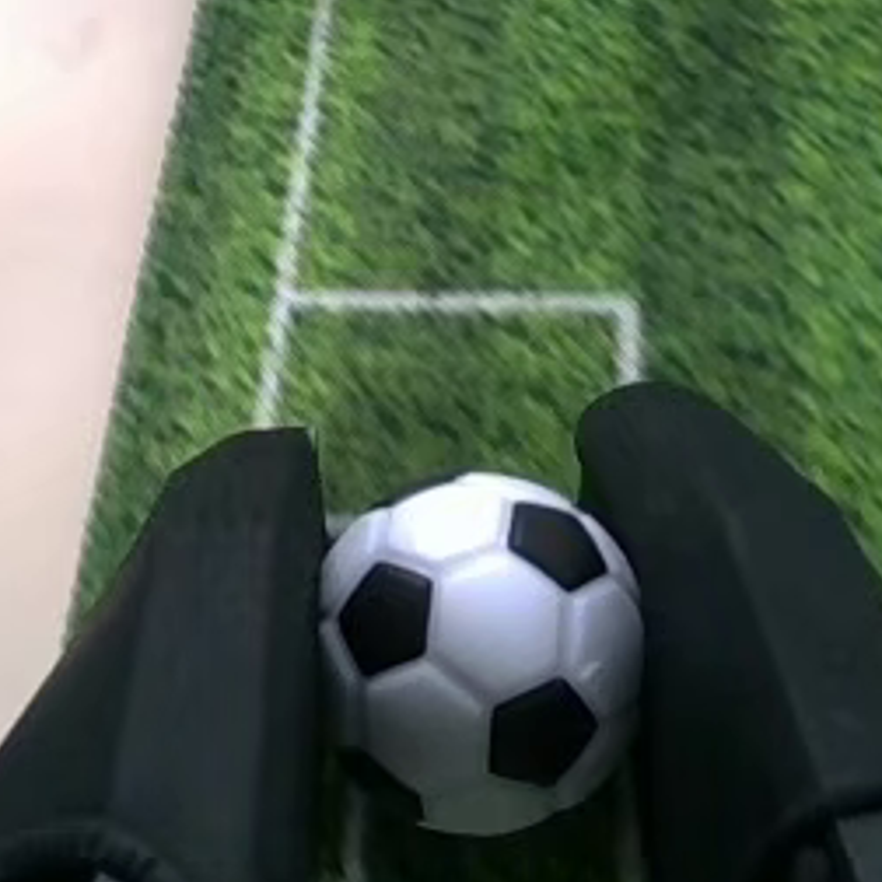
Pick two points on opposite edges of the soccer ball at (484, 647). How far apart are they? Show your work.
Real span ~ 2.1 cm
Opposite edges: (462, 478), (508, 832)
Apparent span = sqrt((508 - 462)**2 + (832 - 478)**2) = 357 px
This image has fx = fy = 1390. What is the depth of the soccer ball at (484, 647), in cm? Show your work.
Distance = focal length * real span / apparent span = 1390 * 2.1 / 357 = 8.2 cm
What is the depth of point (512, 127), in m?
0.131
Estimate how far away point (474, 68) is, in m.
0.135
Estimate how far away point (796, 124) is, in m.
0.127
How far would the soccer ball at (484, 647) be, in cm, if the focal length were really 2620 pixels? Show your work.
Distance = focal length * real span / apparent span = 2620 * 2.1 / 357 = 15.4 cm
